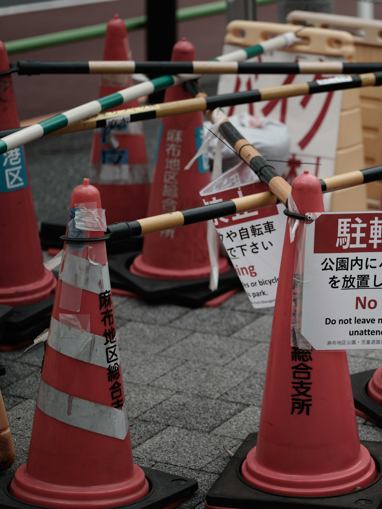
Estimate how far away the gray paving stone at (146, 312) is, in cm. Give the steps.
Edge pixels: (115, 315), (190, 309)
Real span ≈ 40.0 cm
Apparent span = √((190 - 115)² + (315 - 309)²) = 75 px
Focal length ≈ 1740 px
Depth = focal length · real span / apparent span = 1740 · 40.0 / 75 = 928.0 cm
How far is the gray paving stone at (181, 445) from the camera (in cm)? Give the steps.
Edge pixels: (133, 454), (241, 440)
Real span ≈ 41.0 cm
Apparent span = √((241 - 133)² + (454 - 440)²) = 109 px
Depth = focal length · real span / apparent span = 1740 · 41.0 / 109 = 654.5 cm
